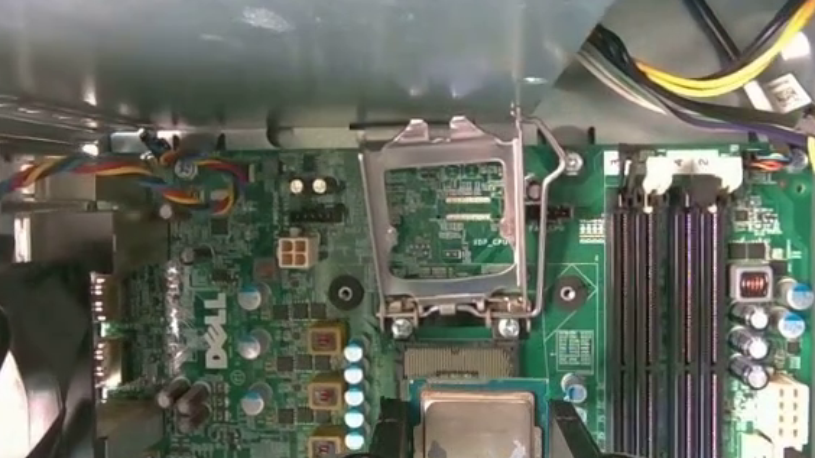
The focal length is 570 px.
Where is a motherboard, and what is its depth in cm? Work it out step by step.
Location: (270, 338)
Edge pixels: (107, 341), (809, 341)
Apparent span = 809 - 107 = 702 px
Actual span ~ 23.8 cm
Depth = focal length * actual span / apparent span = 570 * 23.8 / 702 = 19.3 cm
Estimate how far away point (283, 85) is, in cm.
12.7
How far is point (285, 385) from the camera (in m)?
0.198
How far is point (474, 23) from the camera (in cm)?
8.1
